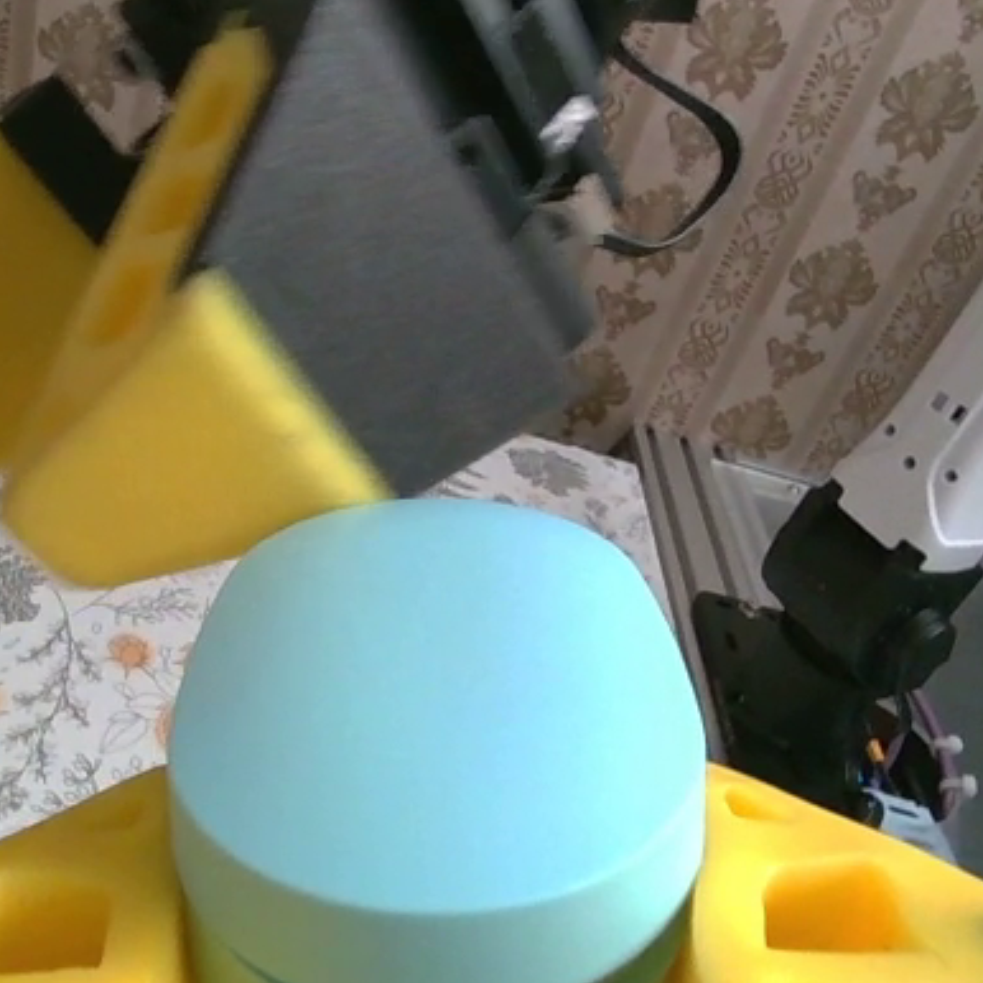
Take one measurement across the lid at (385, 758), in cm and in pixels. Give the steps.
Real size ≈ 3.7 cm
Edge pixels: (172, 752), (701, 767)
Size in pixels = √((701 - 172)² + (767 - 752)²) = 529 px
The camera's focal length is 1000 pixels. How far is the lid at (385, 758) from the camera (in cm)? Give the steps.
Distance = focal length × real size / size in pixels = 1000 × 3.7 / 529 = 7.0 cm
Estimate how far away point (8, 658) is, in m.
0.446
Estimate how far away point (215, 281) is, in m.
0.094
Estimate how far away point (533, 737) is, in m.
0.065
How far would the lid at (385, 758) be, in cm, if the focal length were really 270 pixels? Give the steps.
Distance = focal length × real size / size in pixels = 270 × 3.7 / 529 = 1.9 cm
